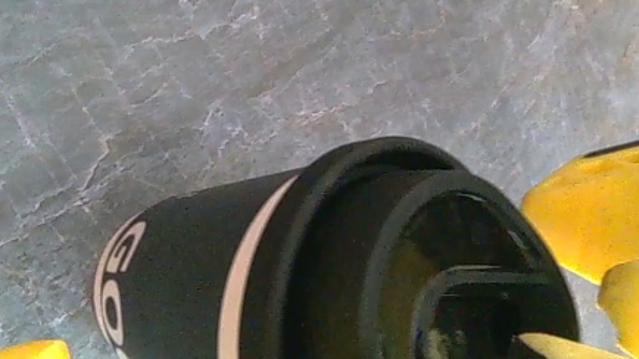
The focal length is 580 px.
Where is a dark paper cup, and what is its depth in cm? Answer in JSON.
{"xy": [326, 312], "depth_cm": 10.5}
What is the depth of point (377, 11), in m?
0.30
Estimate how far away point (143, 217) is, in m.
0.19
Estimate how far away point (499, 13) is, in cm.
37.7
